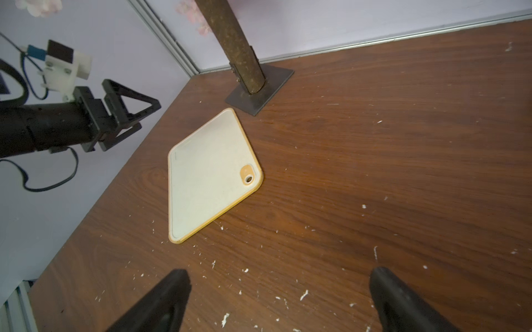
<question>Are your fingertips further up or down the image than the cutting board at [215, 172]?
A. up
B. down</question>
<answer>B</answer>
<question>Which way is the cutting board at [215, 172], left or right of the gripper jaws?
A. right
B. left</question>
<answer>B</answer>
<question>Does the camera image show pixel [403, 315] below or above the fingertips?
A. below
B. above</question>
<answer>A</answer>
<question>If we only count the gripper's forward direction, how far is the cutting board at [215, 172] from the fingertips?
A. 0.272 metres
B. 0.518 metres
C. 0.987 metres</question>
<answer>A</answer>
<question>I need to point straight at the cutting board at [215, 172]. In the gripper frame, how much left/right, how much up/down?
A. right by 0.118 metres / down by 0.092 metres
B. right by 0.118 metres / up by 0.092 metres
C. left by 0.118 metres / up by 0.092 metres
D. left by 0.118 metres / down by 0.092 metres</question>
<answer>D</answer>
